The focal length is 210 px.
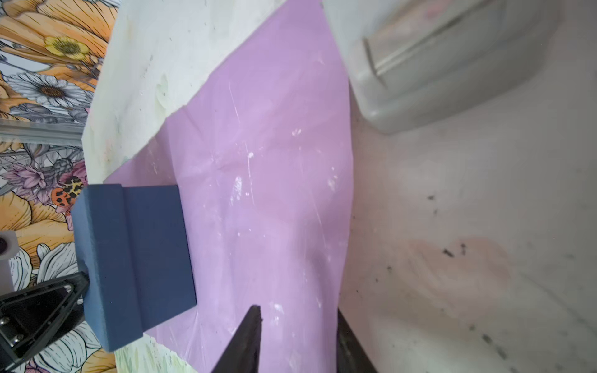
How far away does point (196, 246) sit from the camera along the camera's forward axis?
217 mm

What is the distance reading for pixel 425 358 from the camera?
0.09 meters

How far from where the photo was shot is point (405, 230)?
92 millimetres

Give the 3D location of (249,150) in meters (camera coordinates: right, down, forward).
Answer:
(-0.032, -0.032, 0.150)

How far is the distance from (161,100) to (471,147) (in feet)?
0.94

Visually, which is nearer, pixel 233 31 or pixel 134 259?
pixel 233 31

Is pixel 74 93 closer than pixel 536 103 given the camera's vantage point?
No

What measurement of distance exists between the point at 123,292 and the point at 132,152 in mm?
225

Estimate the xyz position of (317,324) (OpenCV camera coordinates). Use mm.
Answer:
(15, 71, 126)

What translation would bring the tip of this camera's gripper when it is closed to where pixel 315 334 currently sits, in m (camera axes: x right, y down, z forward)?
(0.015, 0.027, 0.033)

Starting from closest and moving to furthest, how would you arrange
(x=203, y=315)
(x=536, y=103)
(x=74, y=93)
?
(x=536, y=103), (x=203, y=315), (x=74, y=93)

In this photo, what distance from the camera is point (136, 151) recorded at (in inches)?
12.37

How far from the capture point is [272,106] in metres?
0.13

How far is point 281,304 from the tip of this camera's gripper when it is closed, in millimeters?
54

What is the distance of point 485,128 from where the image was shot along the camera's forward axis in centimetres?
7.3

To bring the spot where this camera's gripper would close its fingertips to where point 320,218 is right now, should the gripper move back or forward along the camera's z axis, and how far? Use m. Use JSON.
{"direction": "forward", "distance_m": 0.025}

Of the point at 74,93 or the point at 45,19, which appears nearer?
the point at 45,19

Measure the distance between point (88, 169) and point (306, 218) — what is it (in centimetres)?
74.3

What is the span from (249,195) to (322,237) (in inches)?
2.54

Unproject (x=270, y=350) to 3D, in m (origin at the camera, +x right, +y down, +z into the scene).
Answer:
(-0.017, 0.105, 0.155)

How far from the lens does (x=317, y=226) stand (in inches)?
4.77

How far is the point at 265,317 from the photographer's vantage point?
156 mm

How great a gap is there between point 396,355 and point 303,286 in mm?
57

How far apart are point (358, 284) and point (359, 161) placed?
5.9 cm

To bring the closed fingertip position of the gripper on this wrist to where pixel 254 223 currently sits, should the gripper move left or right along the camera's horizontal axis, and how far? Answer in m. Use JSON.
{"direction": "left", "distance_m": 0.028}

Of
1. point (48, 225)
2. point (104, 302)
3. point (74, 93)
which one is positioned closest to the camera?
point (104, 302)

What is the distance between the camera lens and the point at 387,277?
0.10 metres
